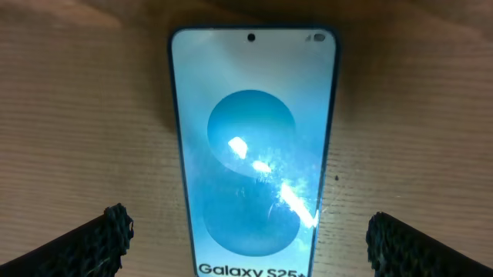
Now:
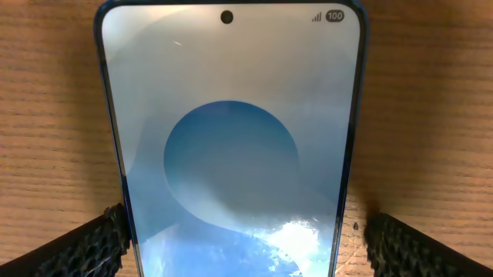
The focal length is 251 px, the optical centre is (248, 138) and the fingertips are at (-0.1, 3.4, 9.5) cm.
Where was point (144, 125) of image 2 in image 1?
[196, 104]
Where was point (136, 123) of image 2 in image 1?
[191, 103]
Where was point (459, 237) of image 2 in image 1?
[410, 187]
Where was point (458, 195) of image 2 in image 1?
[409, 156]
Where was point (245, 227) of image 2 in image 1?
[259, 174]
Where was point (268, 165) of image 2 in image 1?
[275, 132]
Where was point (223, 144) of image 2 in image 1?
[246, 117]
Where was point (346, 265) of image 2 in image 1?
[330, 207]
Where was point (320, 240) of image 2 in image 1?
[310, 185]
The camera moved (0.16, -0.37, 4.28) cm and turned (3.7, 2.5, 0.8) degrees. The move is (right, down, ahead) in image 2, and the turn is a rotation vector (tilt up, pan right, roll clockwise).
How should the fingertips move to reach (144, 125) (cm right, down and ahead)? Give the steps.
Same point in image 1: (196, 104)
Lens distortion: small
With the camera's turn undone = (196, 104) rotated by (-3.7, -2.5, -0.8) degrees = (184, 121)
Shift in x = 184 − 144 = 40 px
Pixels from centre = 184 − 248 = -64 px
Depth = (focal length × move right − pixels from centre × move ahead) ÷ shift = (251 × 0.16 − (-64) × 4.28) ÷ 40 = (40.16 − (-273.92)) ÷ 40 = 314.08 ÷ 40 = 7.9 cm
Right of the camera = (x − centre x) × depth ÷ focal length = (144 − 248) × 7.9 ÷ 251 = -3.3 cm
Down from the camera = (y − centre y) × depth ÷ focal length = (125 − 138) × 7.9 ÷ 251 = -0.4 cm
Offset = (right, down, depth) − fingertips = (-3.3, -0.4, 7.9) − (-0.1, 3.4, 9.5) = (-3.2, -3.8, -1.6) cm
Between the fingers? no
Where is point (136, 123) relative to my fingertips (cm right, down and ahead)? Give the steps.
Same point in image 1: (191, 103)
Lens distortion: small
With the camera's turn undone = (191, 103) rotated by (-3.7, -2.5, -0.8) degrees = (179, 120)
Shift in x = 179 − 136 = 43 px
Pixels from centre = 179 − 248 = -69 px
Depth = (focal length × move right − pixels from centre × move ahead) ÷ shift = (251 × 0.16 − (-69) × 4.28) ÷ 43 = (40.16 − (-295.32)) ÷ 43 = 335.48 ÷ 43 = 7.8 cm
Right of the camera = (x − centre x) × depth ÷ focal length = (136 − 248) × 7.8 ÷ 251 = -3.5 cm
Down from the camera = (y − centre y) × depth ÷ focal length = (123 − 138) × 7.8 ÷ 251 = -0.5 cm
Offset = (right, down, depth) − fingertips = (-3.5, -0.5, 7.8) − (-0.1, 3.4, 9.5) = (-3.4, -3.9, -1.7) cm
Between the fingers? no
